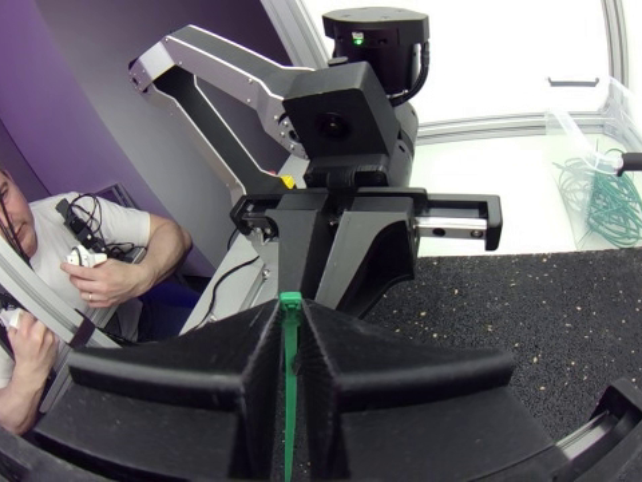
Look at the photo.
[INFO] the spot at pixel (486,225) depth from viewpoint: 133 mm
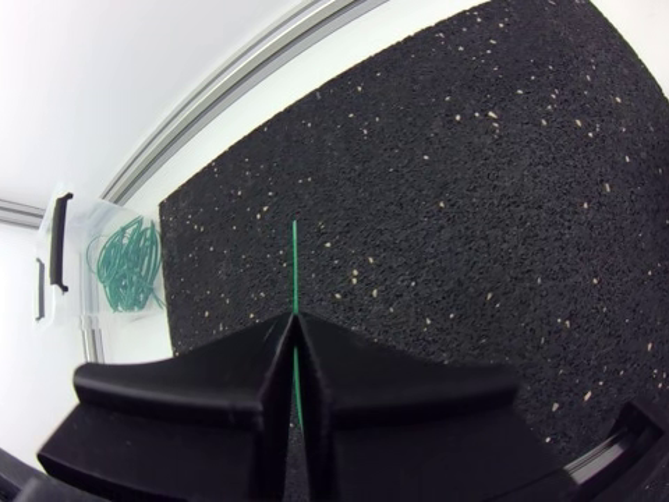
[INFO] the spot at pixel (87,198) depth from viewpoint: 307 mm
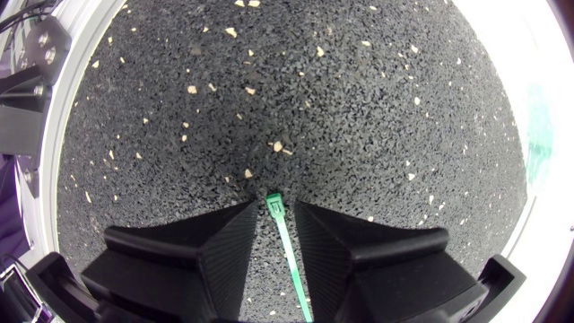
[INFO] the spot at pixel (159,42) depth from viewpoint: 96 mm
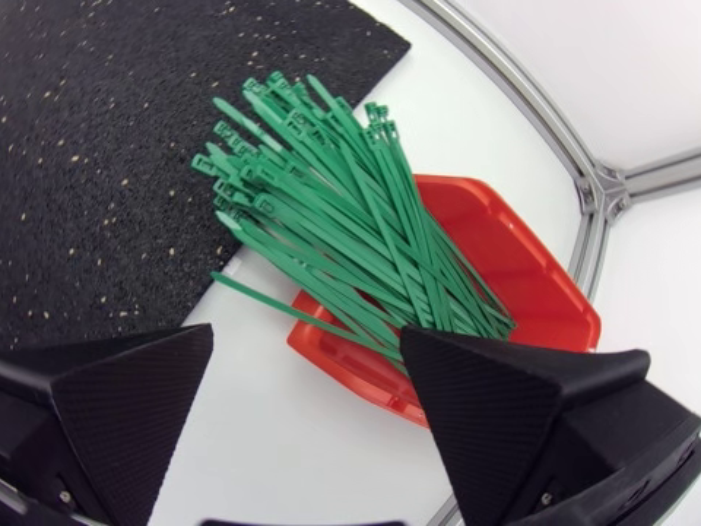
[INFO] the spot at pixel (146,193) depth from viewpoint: 222 mm
